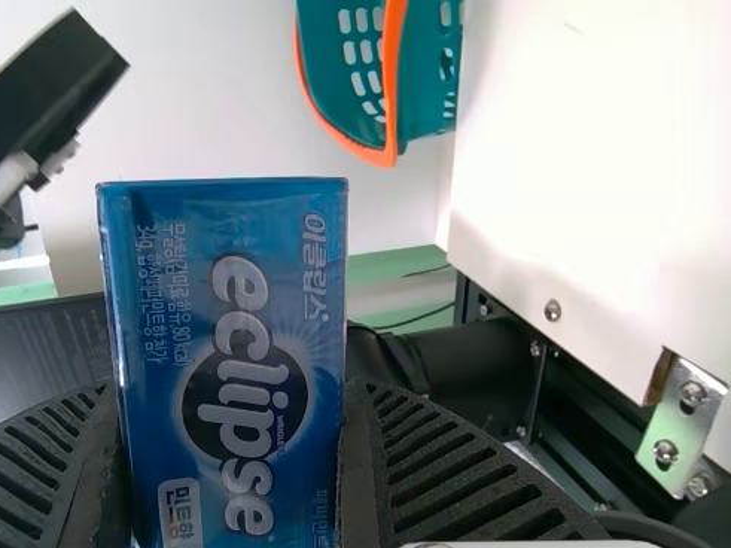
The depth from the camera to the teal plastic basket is 0.616 m.
